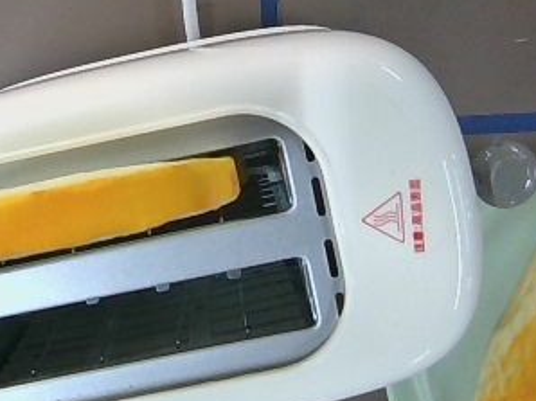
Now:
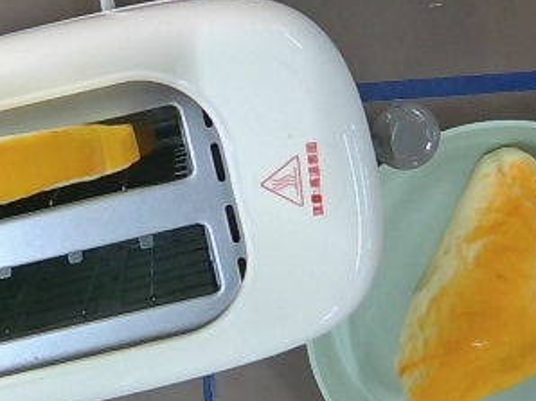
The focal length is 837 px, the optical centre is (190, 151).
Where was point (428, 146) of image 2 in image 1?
[528, 184]
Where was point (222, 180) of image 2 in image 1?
[322, 215]
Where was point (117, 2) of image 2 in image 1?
[203, 32]
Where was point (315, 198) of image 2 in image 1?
[417, 235]
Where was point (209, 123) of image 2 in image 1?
[311, 157]
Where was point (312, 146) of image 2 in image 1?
[415, 183]
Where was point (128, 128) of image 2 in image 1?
[231, 161]
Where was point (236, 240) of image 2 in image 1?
[334, 274]
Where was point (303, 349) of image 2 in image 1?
[378, 384]
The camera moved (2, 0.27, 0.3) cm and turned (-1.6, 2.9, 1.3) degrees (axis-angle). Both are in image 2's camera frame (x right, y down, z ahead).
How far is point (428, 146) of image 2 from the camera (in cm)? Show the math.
Match in image 1: (528, 184)
Lens distortion: small
Corrected for the turn = (528, 184) rotated by (1.6, -2.9, -1.3) degrees = (480, 153)
Shift in x = 480 - 428 = 52 px
Pixels from centre = 480 - 190 = 290 px
Depth = (focal length * move right - pixels from centre * move ahead) / shift = (837 * 2 - 290 * 0.3) / 52 = (1674 - 87) / 52 = 1587 / 52 = 30.5 cm
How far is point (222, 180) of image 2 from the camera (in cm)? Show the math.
Match in image 1: (322, 215)
Lens distortion: small
Corrected for the turn = (322, 215) rotated by (1.6, -2.9, -1.3) degrees = (280, 189)
Shift in x = 280 - 222 = 58 px
Pixels from centre = 280 - 190 = 90 px
Depth = (focal length * move right - pixels from centre * move ahead) / shift = (837 * 2 - 90 * 0.3) / 58 = (1674 - 27) / 58 = 1647 / 58 = 28.4 cm
